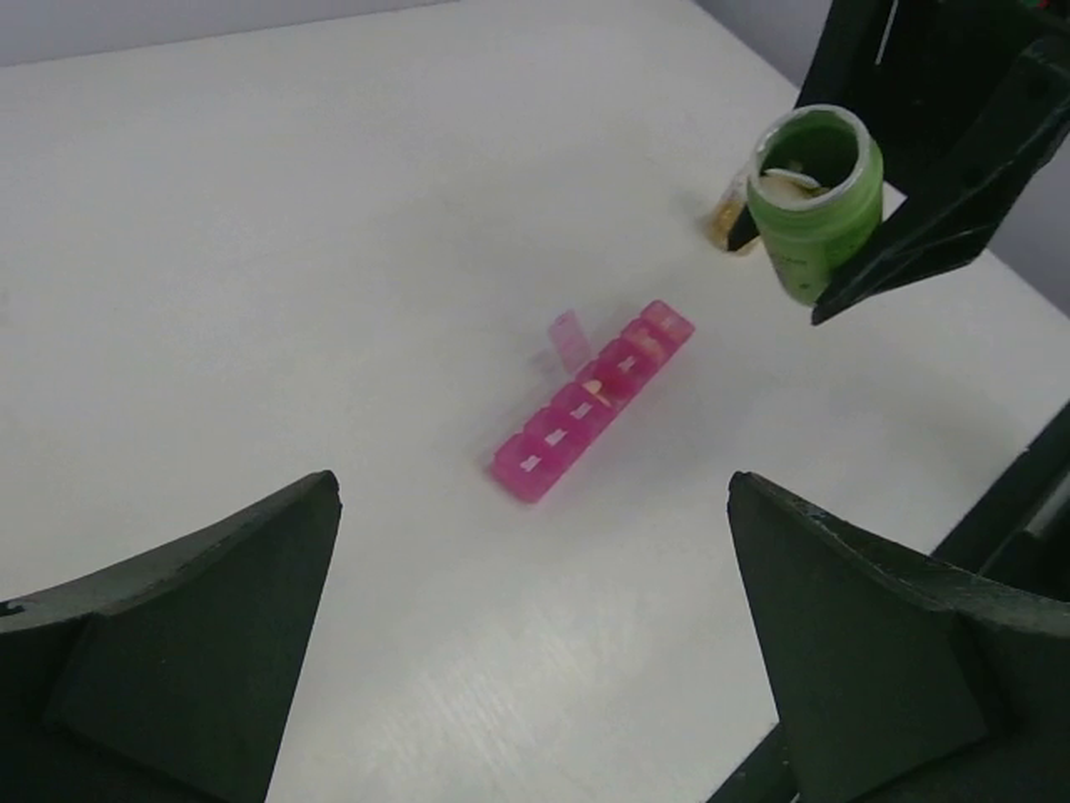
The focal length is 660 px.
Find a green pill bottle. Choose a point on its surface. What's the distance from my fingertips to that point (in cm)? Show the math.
Where the fingertips would meet: at (531, 487), depth ≈ 14.9 cm
Green pill bottle: at (811, 233), depth ≈ 25.1 cm
Forward = object depth − fingertip depth = 25.1 − 14.9 = 10.2 cm
Right of the fingertips ≈ 10.7 cm
Down from the fingertips ≈ -8.6 cm
Total distance = √(forward² + right² + down²) = √(10.2² + 10.7² + (-8.6)²) = 17.1 cm
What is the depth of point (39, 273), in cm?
41.2
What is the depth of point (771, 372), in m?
0.524
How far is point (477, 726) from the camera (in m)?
0.339
